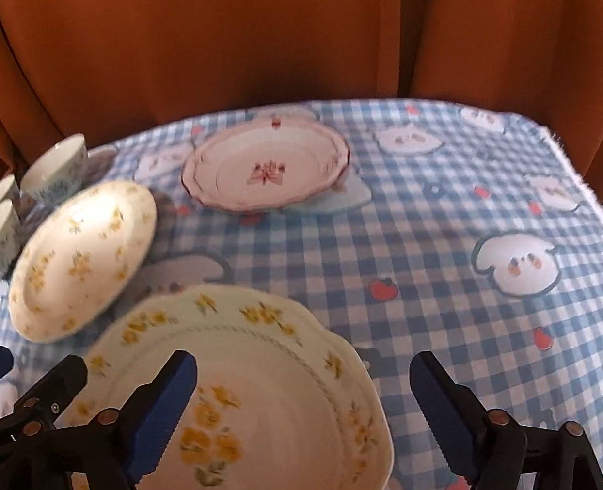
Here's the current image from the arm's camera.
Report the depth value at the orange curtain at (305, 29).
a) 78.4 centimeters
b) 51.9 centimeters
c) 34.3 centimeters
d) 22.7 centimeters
c

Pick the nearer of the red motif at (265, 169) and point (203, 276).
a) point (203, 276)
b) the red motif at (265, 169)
a

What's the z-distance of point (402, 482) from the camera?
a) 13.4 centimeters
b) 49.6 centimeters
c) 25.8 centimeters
a

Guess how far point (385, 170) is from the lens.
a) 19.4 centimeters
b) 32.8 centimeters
b

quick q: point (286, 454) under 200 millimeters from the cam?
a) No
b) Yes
b

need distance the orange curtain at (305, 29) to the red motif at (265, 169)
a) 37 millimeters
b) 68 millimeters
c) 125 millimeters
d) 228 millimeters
d

